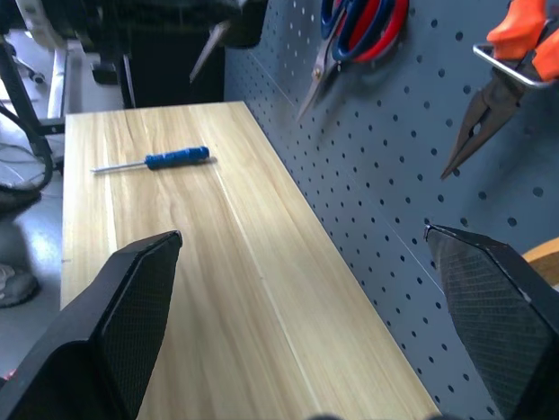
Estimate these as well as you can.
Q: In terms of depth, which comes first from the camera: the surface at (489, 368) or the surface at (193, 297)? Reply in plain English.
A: The nearer to the camera, of the surface at (489, 368) and the surface at (193, 297), is the surface at (489, 368).
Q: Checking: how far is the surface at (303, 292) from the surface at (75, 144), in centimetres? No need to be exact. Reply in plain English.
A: Between the surface at (303, 292) and the surface at (75, 144), the distance is 39 cm.
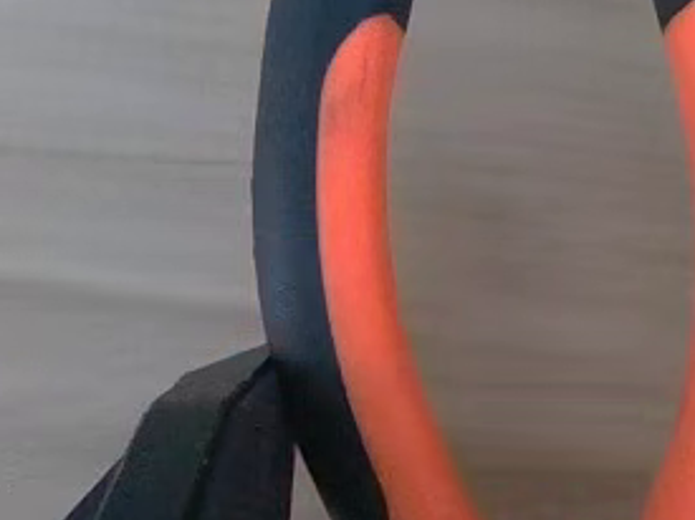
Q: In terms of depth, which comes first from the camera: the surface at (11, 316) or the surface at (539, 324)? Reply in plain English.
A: The nearer to the camera, of the surface at (11, 316) and the surface at (539, 324), is the surface at (539, 324).
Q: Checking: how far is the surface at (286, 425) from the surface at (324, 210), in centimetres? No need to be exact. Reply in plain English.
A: Between the surface at (286, 425) and the surface at (324, 210), the distance is 2 cm.
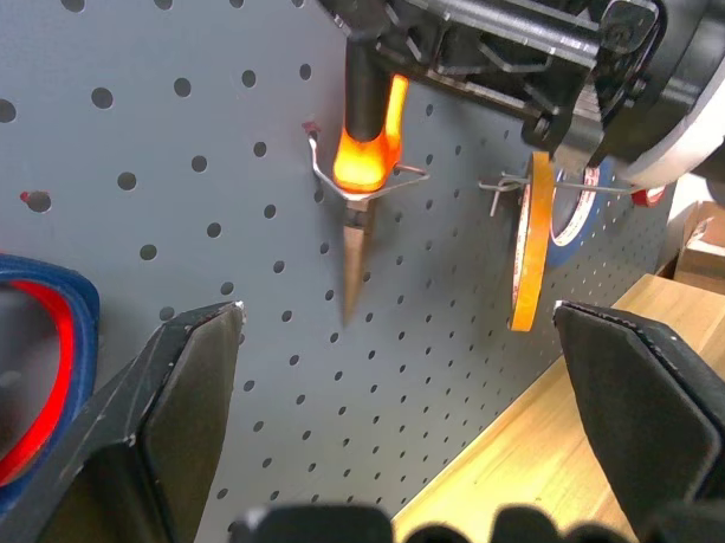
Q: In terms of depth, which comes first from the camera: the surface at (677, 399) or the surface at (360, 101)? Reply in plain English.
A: The nearer to the camera, of the surface at (677, 399) and the surface at (360, 101), is the surface at (677, 399).
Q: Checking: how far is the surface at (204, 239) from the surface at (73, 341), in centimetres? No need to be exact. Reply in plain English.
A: Between the surface at (204, 239) and the surface at (73, 341), the distance is 6 cm.
